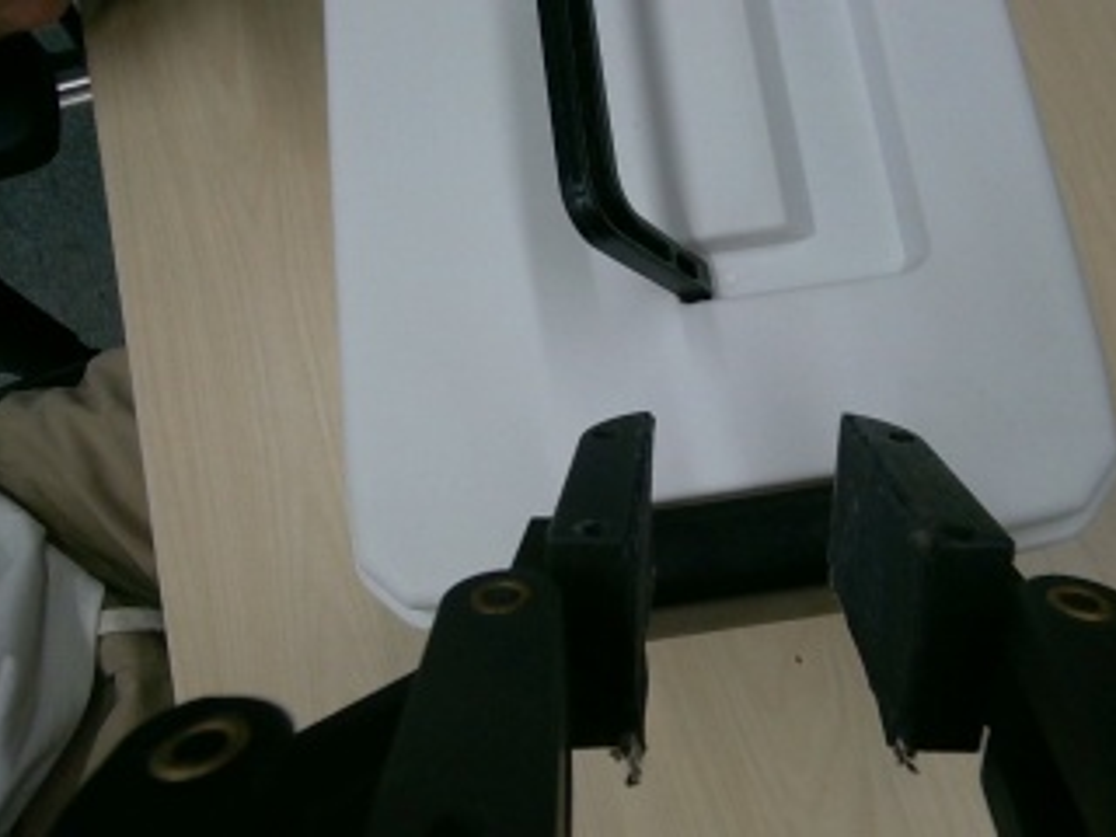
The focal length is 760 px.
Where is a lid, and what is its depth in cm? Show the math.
Position in the image: (489, 263)
Opposite edges: (338, 314), (1080, 276)
Apparent size = sqrt((1080 - 338)^2 + (314 - 276)^2) = 743 px
Physical size ≈ 17.1 cm
Distance from the camera = focal length * physical size / apparent size = 760 * 17.1 / 743 = 17.5 cm
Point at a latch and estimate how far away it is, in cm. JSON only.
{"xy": [741, 538], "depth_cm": 16.2}
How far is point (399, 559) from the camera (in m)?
0.164
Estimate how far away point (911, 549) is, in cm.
7.4
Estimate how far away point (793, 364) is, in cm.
16.9
